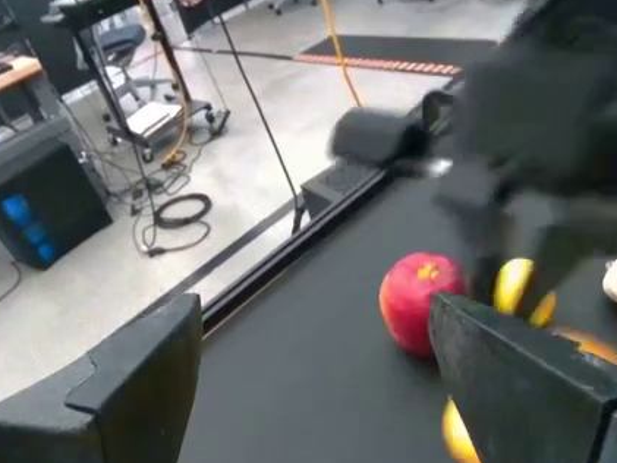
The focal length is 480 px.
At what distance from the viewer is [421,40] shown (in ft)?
11.38

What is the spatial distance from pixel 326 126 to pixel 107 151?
4.991ft

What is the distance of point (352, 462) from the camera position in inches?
14.78

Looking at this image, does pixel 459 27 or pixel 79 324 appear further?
pixel 459 27

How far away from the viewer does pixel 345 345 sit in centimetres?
46.7

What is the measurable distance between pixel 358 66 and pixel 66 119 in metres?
1.99

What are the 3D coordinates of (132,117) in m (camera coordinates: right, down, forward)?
(-1.210, -0.779, 3.163)

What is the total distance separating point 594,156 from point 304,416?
0.34 metres

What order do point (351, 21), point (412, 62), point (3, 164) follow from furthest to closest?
1. point (351, 21)
2. point (412, 62)
3. point (3, 164)

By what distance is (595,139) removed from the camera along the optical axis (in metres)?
0.14

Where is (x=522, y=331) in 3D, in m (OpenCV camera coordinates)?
(0.036, 0.017, 0.084)

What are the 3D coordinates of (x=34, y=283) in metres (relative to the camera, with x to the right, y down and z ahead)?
(-1.355, 0.257, 2.225)

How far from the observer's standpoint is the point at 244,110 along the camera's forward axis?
129.23 inches

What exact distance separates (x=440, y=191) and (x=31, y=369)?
2002 millimetres

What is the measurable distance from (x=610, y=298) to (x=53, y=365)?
1.87 m

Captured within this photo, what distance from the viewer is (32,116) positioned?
2.57m

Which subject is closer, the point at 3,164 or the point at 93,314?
the point at 93,314

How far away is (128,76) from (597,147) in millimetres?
4034

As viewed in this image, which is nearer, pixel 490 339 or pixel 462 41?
pixel 490 339

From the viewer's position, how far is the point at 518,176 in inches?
6.25

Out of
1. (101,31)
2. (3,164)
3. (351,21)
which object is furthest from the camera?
(351,21)

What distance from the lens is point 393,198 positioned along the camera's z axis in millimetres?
634

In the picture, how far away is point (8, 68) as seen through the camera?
7.022 feet
